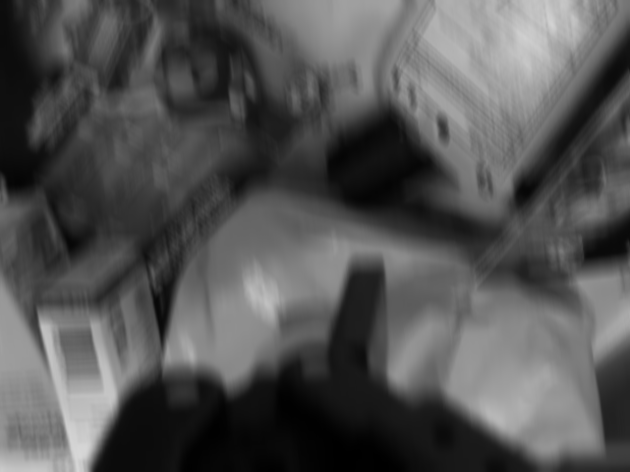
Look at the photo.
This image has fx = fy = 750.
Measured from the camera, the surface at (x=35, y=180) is 34.7 centimetres away.
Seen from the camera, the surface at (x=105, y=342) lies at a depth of 32.5 centimetres.
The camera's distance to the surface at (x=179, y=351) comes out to 35.5 centimetres.
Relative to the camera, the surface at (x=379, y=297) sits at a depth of 14.1 centimetres.
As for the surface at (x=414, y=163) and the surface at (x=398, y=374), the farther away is the surface at (x=414, y=163).
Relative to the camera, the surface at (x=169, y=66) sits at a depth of 31.2 centimetres.
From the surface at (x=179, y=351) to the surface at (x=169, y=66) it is 12.7 centimetres.
